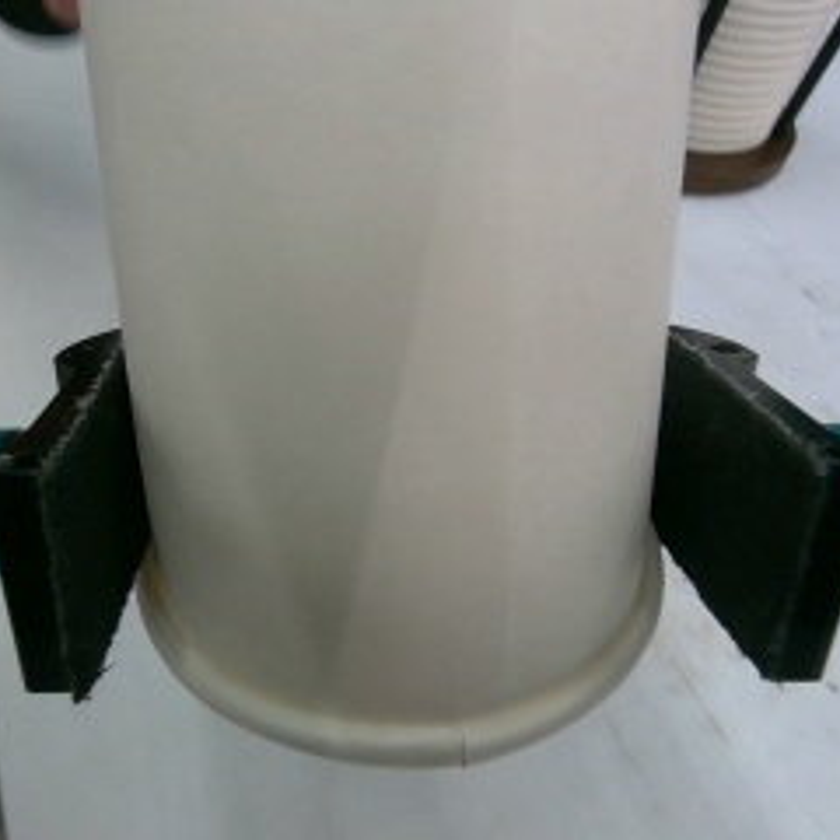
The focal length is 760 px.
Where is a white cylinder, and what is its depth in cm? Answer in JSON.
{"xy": [390, 166], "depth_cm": 6.5}
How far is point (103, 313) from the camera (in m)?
0.245
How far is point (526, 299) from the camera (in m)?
0.071
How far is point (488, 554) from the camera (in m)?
0.079
